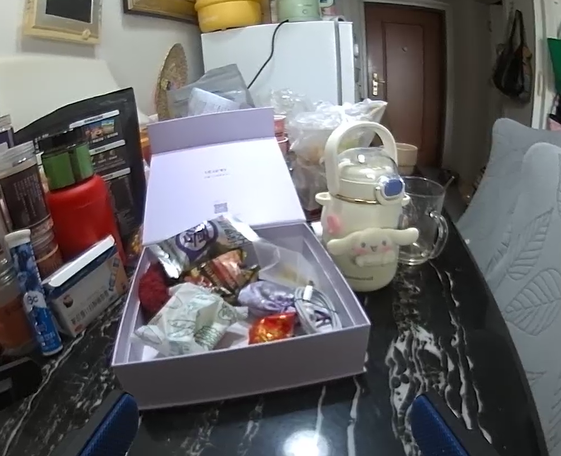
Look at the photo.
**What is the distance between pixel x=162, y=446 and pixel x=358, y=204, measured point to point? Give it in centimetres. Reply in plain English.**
As the crow flies, pixel x=162, y=446 to pixel x=358, y=204 is 30.1 centimeters.

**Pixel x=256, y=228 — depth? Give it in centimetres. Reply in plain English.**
From the lens, pixel x=256, y=228 is about 45.8 centimeters away.

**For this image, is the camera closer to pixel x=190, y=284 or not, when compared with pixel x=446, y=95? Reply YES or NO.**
YES

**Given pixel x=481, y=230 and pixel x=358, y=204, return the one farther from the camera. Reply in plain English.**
Of the pair pixel x=481, y=230 and pixel x=358, y=204, the one farther out is pixel x=481, y=230.

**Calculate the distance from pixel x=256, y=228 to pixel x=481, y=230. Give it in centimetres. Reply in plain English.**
Measured point to point, pixel x=256, y=228 and pixel x=481, y=230 are 67.8 centimeters apart.

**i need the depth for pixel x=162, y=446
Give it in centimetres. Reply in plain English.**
The picture puts pixel x=162, y=446 at a depth of 22.7 centimeters.

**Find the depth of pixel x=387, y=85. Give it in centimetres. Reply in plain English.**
From the look of it, pixel x=387, y=85 is 359.3 centimeters from the camera.

